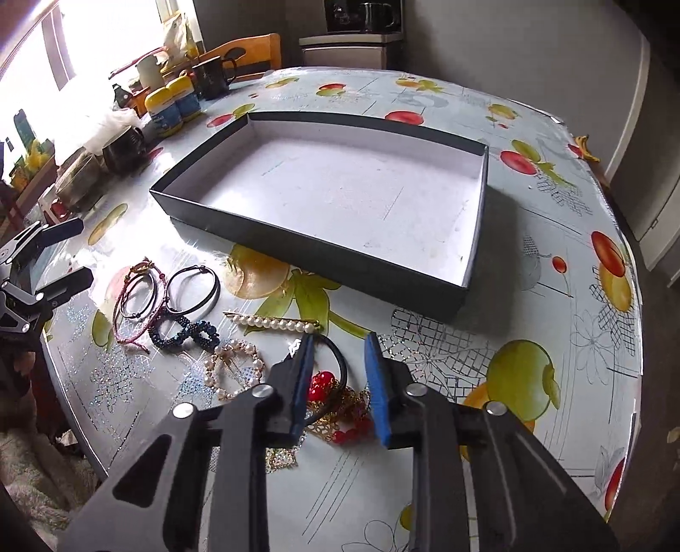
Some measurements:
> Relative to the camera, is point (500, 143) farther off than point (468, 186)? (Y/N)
Y.
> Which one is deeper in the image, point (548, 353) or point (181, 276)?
Point (181, 276).
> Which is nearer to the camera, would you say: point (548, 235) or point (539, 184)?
Point (548, 235).
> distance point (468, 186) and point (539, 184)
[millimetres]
Around 109 mm.
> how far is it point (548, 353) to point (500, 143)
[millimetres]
Around 281 mm.
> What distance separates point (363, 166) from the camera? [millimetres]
Around 240 mm.
